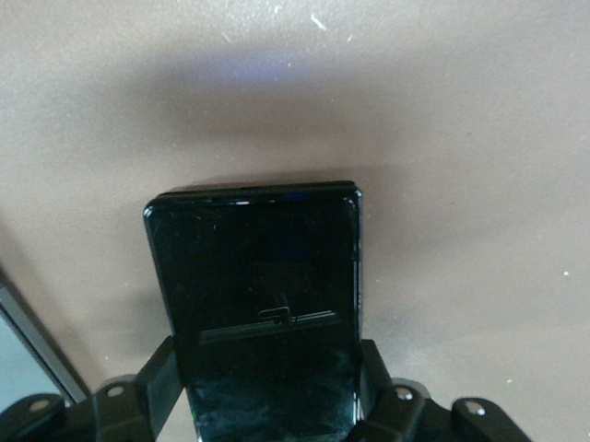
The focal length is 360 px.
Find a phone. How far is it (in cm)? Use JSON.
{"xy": [259, 262], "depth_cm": 12.1}
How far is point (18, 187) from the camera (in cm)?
12.8
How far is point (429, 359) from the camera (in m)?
0.164
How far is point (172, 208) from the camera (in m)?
0.115
